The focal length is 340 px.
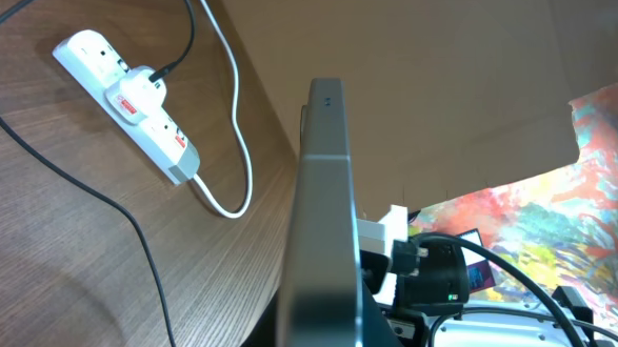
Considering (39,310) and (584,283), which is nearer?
(39,310)

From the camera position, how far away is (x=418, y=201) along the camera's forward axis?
2.992 feet

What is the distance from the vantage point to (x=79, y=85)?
37.6 cm

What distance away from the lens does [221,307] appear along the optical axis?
0.471 metres

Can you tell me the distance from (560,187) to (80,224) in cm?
274.4

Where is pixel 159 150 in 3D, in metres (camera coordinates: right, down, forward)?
(-0.186, -0.028, 0.430)

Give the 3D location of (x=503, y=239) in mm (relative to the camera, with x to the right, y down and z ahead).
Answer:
(1440, 486, 2462)

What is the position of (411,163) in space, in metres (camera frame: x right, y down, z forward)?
(0.264, -0.026, 0.871)

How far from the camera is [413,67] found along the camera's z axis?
771 mm

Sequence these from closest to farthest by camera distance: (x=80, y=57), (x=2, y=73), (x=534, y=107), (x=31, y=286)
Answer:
(x=31, y=286) → (x=2, y=73) → (x=80, y=57) → (x=534, y=107)

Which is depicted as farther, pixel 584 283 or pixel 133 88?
pixel 584 283

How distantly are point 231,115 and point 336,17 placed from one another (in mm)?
332

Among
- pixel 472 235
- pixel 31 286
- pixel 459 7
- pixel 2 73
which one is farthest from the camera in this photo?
pixel 472 235

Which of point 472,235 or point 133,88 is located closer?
point 133,88

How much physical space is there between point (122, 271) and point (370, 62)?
2.137 feet

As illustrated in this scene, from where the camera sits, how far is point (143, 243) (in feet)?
1.267

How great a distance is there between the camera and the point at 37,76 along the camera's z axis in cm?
33.7

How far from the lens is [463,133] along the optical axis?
81.3 centimetres

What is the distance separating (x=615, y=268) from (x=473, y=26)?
104.66 inches

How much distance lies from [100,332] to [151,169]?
19.1cm

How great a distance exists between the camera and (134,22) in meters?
0.491

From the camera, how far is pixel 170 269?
1.346 ft

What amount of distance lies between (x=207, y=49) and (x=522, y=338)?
65.7cm
